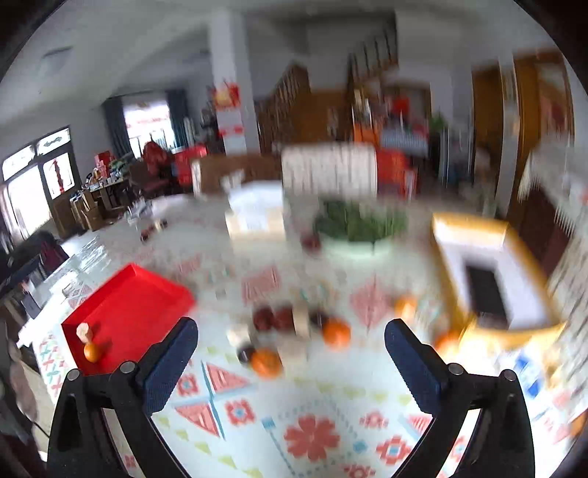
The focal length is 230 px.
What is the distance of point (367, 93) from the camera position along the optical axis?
7.717 feet

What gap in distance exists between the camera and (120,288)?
397 mm

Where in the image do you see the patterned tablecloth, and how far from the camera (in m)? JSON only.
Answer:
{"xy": [312, 434], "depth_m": 0.173}

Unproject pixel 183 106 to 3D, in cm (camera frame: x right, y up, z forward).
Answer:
(-347.9, 479.6, 559.0)

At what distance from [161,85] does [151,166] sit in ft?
12.901

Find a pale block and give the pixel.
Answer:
(83, 331)

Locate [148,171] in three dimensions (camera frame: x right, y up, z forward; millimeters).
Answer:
(-2387, 1376, 3064)

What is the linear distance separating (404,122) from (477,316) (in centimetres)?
308.2

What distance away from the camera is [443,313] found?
10.82 inches

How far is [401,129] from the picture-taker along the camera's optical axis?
91.81 inches

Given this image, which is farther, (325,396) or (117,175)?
(117,175)

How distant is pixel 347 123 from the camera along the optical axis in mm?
2462

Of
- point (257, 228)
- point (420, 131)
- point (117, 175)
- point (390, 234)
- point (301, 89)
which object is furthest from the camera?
point (301, 89)

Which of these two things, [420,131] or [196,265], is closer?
[196,265]

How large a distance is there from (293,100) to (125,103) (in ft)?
14.601

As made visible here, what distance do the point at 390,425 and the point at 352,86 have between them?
412.3 cm

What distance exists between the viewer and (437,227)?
428mm

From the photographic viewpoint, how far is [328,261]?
416 millimetres

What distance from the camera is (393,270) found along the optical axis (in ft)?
1.227
